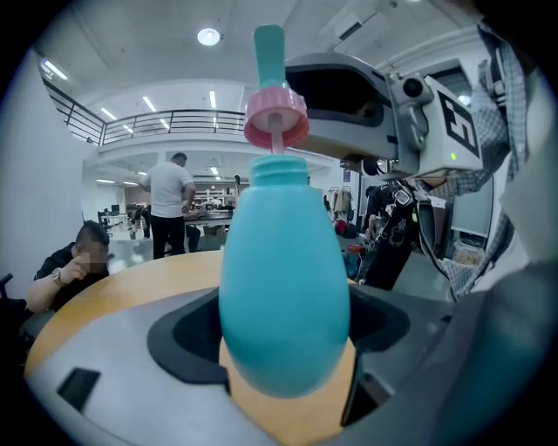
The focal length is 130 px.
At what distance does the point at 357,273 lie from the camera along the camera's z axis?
1459 millimetres

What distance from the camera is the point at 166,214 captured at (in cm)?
113.3

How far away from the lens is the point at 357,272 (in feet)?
4.821

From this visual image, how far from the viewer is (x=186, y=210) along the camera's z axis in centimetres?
119.5

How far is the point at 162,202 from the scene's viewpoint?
1.081 meters

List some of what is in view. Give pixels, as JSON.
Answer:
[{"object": "bottle", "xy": [283, 287]}]
